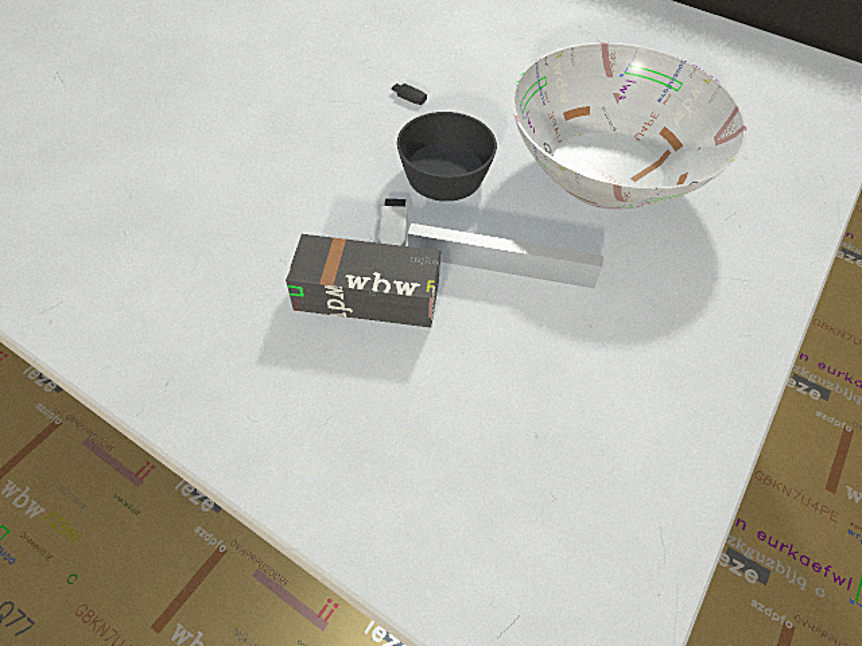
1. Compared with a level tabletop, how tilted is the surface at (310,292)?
approx. 90 degrees
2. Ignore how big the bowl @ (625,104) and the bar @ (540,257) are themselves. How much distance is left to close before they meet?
approx. 3.5 centimetres
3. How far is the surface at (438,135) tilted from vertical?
approx. 15 degrees
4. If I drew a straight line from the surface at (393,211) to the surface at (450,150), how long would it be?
approx. 7.6 centimetres
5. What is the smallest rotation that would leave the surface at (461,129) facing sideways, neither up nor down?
approx. 14 degrees
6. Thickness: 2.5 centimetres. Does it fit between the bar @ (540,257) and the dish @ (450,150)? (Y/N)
Y
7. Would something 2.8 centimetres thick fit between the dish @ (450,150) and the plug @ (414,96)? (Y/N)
Y
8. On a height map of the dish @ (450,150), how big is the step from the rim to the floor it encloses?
approx. 2.2 centimetres
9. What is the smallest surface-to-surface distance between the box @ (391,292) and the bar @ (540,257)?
approx. 1.7 centimetres
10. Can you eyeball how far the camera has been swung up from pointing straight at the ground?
approx. 35 degrees
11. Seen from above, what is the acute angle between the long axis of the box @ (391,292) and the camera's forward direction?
approx. 85 degrees
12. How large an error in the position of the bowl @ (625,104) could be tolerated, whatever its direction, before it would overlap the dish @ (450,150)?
approx. 1.9 centimetres
